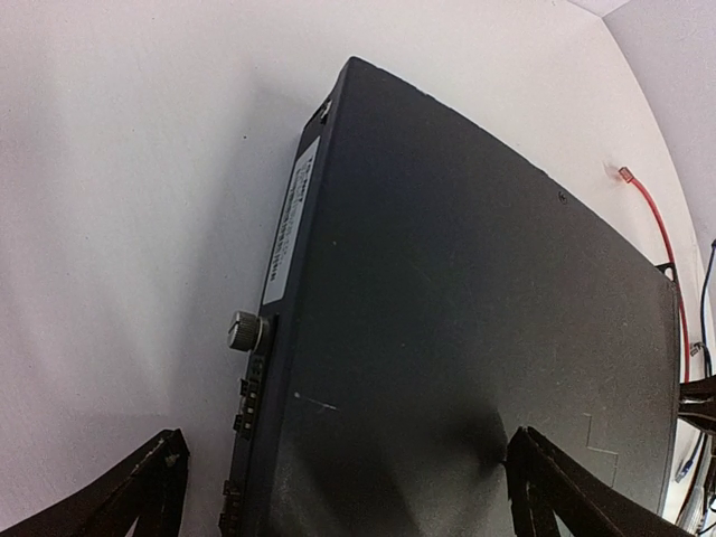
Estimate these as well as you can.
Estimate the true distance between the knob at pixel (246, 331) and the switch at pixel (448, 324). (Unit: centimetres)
Roughly 5.1 centimetres.
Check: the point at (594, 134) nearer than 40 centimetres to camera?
Yes.
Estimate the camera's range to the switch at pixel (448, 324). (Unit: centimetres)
Roughly 9.5 centimetres.
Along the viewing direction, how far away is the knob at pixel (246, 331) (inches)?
Roughly 3.5 inches.
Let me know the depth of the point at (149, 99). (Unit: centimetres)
Roughly 11.2 centimetres.
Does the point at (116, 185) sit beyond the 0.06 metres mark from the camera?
Yes.
